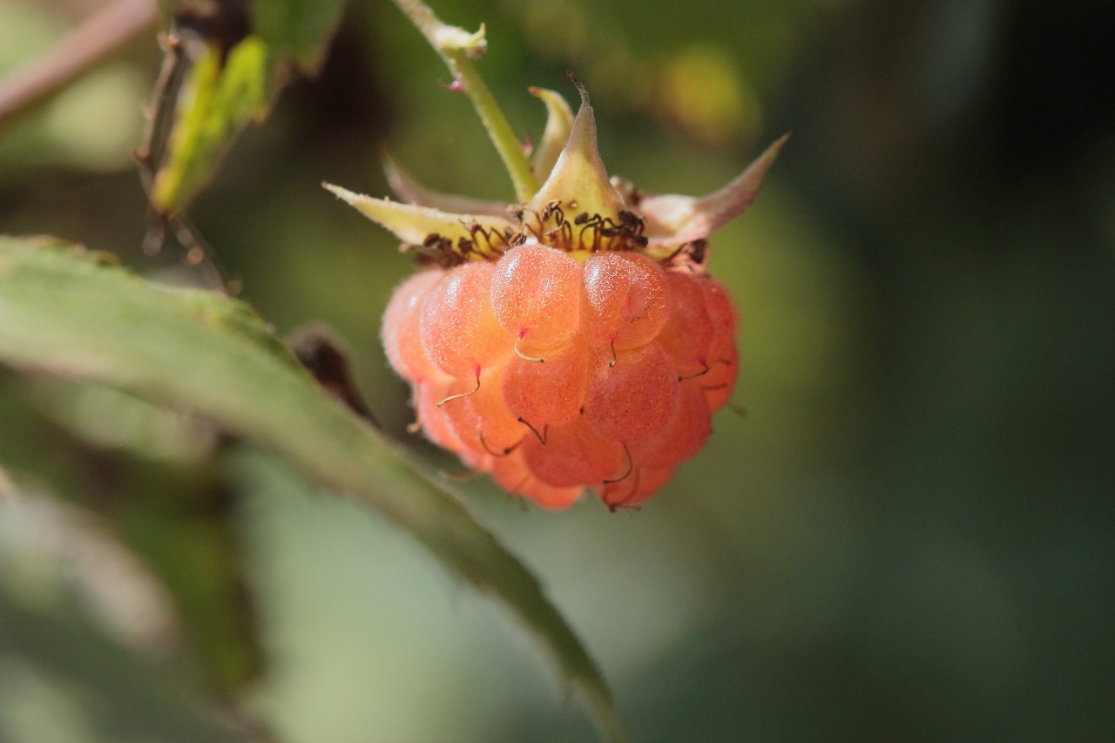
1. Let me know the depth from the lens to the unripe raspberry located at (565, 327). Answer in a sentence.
I'd estimate 67 mm.
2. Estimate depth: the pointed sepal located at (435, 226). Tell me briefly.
Roughly 72 mm from the viewpoint.
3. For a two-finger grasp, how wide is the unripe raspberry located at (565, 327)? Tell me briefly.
17 mm or so.
